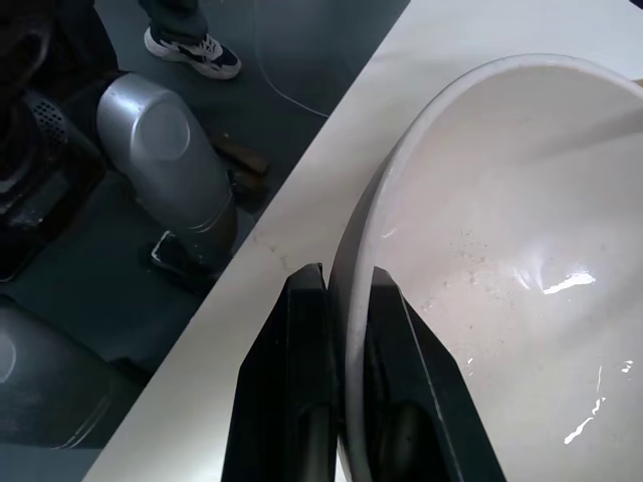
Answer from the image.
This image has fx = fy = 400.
[request] I'd like to know the distance between the spot at [563, 320] and the bowl at [472, 301].
[reply] 3.7 cm
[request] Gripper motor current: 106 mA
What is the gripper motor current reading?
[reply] The gripper motor current is 106 mA.
[request] Which is at a greater distance from the camera, the spot at [372, 204] or the bowl at [472, 301]?
[reply] the bowl at [472, 301]
[request] Camera-wise, the spot at [618, 102] or the spot at [604, 213], which is closer?
[reply] the spot at [618, 102]
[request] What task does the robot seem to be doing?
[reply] Handling a dish
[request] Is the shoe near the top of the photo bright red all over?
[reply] No, the shoe is white and dark, not bright red.
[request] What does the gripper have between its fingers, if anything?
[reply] The gripper has the rim of a white bowl between its black fingers.
